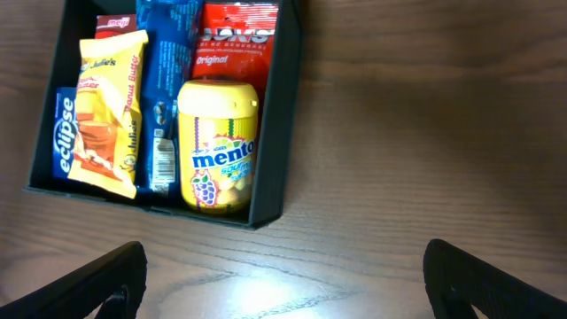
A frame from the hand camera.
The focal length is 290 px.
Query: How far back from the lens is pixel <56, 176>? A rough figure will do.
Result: 0.24 m
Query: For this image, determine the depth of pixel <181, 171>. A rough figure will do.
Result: 0.20 m
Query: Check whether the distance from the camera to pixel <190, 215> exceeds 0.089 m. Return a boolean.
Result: true
